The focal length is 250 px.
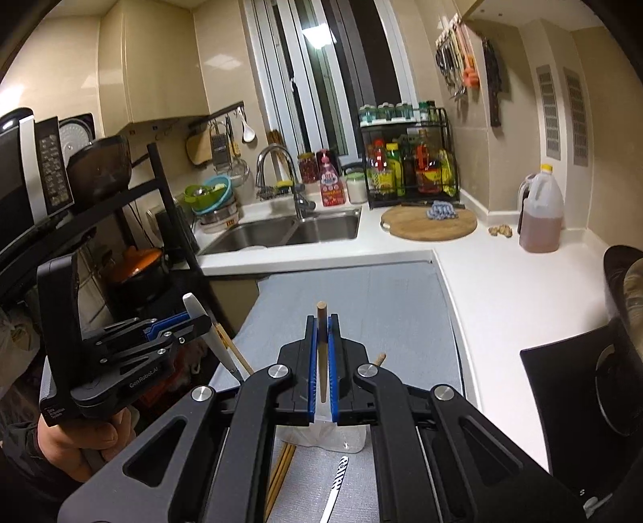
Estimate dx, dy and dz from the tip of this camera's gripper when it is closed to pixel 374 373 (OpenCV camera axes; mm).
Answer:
(17, 1, -52)

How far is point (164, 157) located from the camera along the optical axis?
104.3cm

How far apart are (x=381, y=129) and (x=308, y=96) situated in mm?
469

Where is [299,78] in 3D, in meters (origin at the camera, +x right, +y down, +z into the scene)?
(-0.114, -0.975, 1.027)

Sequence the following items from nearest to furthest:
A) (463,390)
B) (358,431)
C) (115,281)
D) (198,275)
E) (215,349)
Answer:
1. (215,349)
2. (358,431)
3. (463,390)
4. (115,281)
5. (198,275)

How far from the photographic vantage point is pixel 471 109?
1.924 ft

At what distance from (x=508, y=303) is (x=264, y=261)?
704 millimetres

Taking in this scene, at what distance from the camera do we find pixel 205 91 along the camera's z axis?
1020 mm

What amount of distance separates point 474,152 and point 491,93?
0.241m

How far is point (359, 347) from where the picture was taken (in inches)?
3.81

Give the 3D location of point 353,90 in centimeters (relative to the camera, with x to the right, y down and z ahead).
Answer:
(16.5, -86.4, 100.7)

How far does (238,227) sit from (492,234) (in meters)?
1.141

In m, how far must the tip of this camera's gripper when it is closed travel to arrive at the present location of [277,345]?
0.430

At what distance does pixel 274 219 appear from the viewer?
1237 mm

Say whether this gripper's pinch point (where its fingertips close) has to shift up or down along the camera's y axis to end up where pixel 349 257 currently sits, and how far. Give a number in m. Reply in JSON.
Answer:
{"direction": "up", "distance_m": 0.055}

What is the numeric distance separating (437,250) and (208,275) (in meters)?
0.799

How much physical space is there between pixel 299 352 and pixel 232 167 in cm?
135.9

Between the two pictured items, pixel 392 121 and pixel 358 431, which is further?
pixel 392 121

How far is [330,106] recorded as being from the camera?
1.086 metres

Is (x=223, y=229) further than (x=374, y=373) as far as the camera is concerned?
Yes

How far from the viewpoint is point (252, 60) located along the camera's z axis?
0.937 metres

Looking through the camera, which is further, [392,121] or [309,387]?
[392,121]

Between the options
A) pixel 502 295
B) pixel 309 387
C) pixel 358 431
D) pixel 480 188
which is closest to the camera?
pixel 309 387

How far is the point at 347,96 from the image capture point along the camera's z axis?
1029mm

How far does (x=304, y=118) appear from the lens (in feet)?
3.748

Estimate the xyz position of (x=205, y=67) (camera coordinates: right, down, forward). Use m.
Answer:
(-0.646, -1.098, 0.937)

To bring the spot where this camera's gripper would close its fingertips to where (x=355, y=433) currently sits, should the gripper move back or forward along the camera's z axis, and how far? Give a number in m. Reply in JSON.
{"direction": "forward", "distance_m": 0.135}
